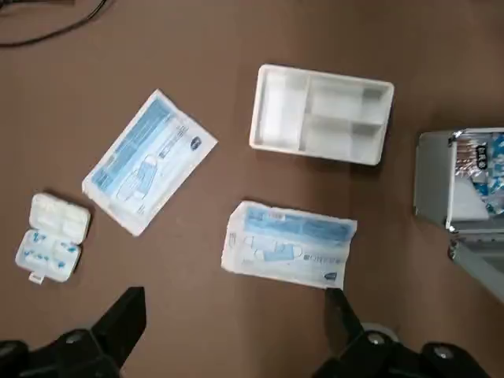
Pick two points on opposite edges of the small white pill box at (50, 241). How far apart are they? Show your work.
Real size ≈ 11.2 cm
Endpoints: (25, 234), (80, 250)
Size in pixels = √((80 - 25)² + (250 - 234)²) = 57 px
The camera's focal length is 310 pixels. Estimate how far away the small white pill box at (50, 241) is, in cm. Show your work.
Depth = focal length · real size / size in pixels = 310 · 11.2 / 57 = 60.9 cm
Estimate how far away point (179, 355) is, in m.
0.637
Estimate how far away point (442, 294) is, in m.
0.609
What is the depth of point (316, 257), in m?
0.590
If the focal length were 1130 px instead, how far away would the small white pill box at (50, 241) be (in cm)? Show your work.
Depth = focal length · real size / size in pixels = 1130 · 11.2 / 57 = 222.0 cm
